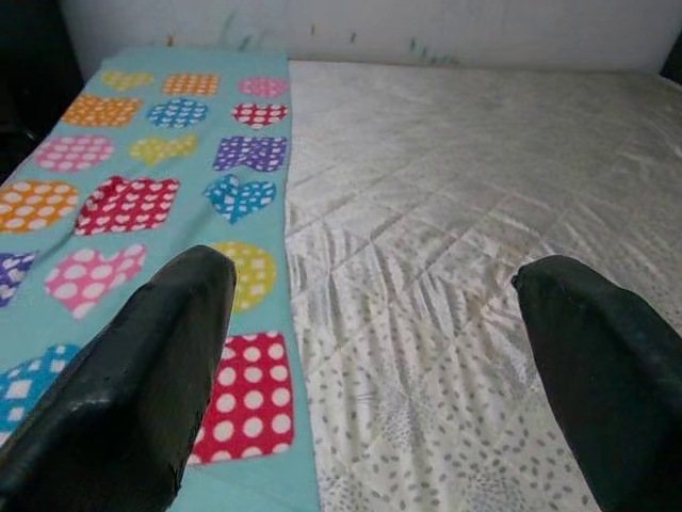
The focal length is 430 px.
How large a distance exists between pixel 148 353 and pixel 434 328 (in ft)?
1.656

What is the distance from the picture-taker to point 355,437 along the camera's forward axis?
1.394ft

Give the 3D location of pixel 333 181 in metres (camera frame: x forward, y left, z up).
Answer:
(0.781, 0.018, 0.124)

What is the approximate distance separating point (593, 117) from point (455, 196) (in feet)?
2.020

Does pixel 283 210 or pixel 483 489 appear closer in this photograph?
pixel 483 489

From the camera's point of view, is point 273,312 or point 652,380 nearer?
point 652,380

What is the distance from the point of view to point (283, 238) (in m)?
0.646

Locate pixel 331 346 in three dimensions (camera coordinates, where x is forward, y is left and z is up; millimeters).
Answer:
(506, 13, -110)

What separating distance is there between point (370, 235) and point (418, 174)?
0.221 metres

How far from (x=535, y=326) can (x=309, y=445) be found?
36.8cm

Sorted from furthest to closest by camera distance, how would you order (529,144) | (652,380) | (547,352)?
(529,144), (547,352), (652,380)

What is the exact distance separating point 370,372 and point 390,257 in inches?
7.86

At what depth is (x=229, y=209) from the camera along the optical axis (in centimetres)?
68.5

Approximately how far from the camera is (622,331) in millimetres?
69

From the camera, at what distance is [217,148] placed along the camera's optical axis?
0.830 metres

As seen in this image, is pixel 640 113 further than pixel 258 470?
Yes

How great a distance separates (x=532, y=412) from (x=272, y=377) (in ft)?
0.913

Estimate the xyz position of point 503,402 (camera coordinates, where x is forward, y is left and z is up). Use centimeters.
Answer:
(46.5, -17.2, -16.2)

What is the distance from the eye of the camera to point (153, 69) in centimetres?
109.0

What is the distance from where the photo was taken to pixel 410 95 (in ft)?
3.732

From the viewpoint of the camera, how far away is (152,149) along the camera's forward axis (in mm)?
805

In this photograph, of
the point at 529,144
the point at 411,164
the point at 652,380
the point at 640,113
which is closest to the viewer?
the point at 652,380

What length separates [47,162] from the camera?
744 mm
